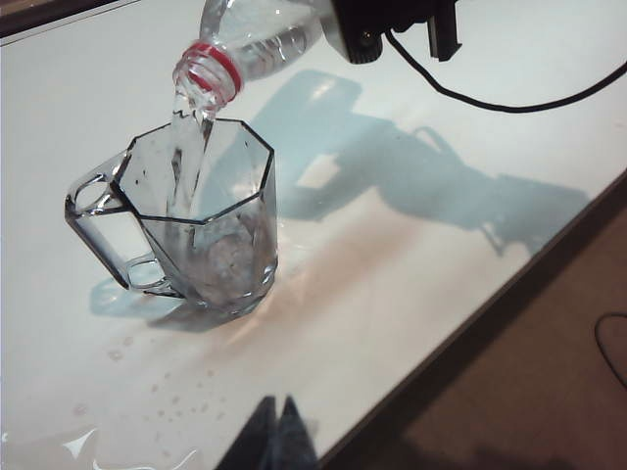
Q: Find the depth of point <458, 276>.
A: Maybe 30.9 cm.
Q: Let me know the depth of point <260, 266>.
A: 26.9 cm from the camera.
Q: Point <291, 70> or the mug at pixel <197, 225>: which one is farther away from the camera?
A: I'd go with point <291, 70>.
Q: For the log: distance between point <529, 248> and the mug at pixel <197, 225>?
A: That's roughly 23.8 cm.
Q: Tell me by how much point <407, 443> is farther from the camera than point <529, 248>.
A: Around 62.7 cm deeper.
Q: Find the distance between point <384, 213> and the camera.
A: Looks like 34.6 cm.
